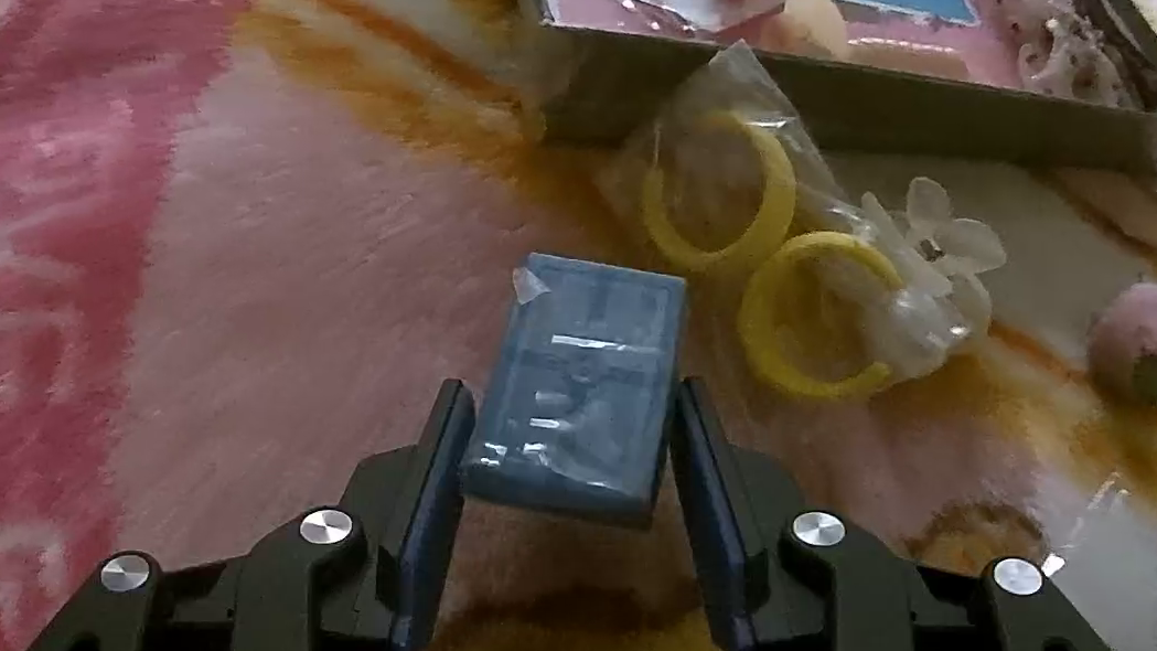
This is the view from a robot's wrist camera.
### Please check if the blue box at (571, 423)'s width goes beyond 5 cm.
No

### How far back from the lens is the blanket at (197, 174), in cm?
16.0 cm

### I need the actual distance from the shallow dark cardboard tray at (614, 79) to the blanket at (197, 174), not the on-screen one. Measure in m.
0.111 m

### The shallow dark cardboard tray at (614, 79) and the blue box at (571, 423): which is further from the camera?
The shallow dark cardboard tray

